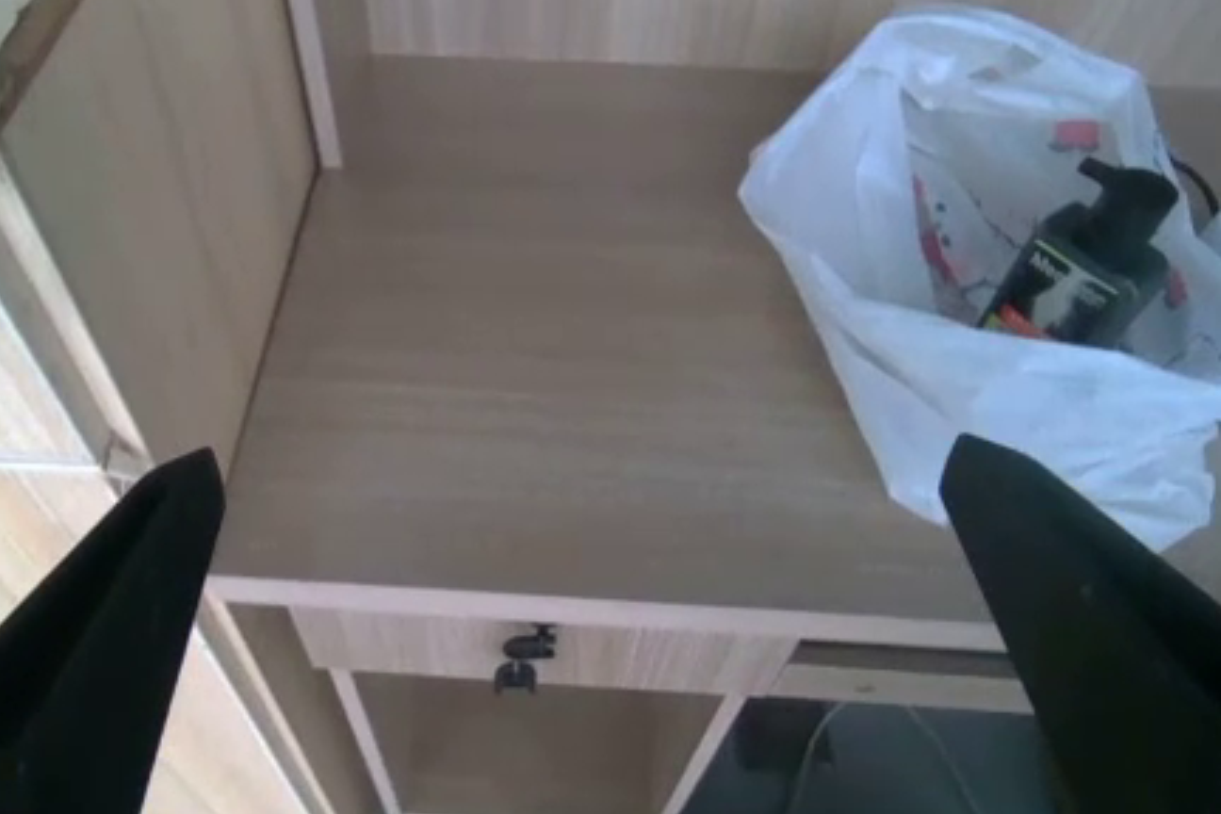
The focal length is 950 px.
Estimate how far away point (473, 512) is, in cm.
48.9
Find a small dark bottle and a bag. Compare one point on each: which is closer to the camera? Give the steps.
Small dark bottle: pixel (1092, 269), depth: about 45.5 cm
Bag: pixel (908, 176), depth: about 57.1 cm
Depths: 45.5 < 57.1
Closer to the camera: small dark bottle
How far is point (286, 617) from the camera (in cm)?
60.6
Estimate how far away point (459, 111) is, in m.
0.68
